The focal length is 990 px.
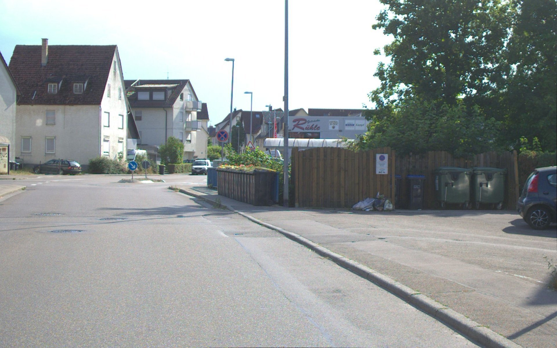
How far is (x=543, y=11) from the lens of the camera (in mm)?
38187

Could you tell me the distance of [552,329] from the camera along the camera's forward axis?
29.0ft

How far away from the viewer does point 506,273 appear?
505 inches

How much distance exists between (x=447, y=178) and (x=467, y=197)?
0.99 meters

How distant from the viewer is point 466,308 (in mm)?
10086

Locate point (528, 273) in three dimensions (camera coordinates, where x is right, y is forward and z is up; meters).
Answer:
(3.29, 12.98, -1.34)

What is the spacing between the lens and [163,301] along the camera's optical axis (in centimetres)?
1113

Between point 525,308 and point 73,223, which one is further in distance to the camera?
point 73,223

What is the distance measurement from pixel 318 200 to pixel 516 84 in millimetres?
12584

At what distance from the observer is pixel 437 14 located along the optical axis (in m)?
40.4

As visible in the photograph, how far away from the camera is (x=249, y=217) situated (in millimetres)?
25518

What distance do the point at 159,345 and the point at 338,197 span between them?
69.8 ft

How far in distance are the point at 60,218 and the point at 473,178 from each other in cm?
1298

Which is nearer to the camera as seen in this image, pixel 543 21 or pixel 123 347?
pixel 123 347

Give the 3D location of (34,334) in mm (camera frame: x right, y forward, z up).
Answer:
(-2226, 9138, -1501)

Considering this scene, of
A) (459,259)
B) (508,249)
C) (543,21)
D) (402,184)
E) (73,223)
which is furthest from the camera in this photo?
(543,21)

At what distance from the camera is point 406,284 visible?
12.0 metres

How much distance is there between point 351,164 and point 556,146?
10942 mm

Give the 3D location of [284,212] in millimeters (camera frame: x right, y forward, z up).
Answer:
(214, 26648, -1125)

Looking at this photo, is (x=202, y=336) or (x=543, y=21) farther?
(x=543, y=21)

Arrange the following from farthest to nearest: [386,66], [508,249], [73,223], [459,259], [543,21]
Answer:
[386,66] > [543,21] > [73,223] > [508,249] > [459,259]

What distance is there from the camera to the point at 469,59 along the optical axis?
135ft

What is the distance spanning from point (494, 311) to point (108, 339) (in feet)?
12.6
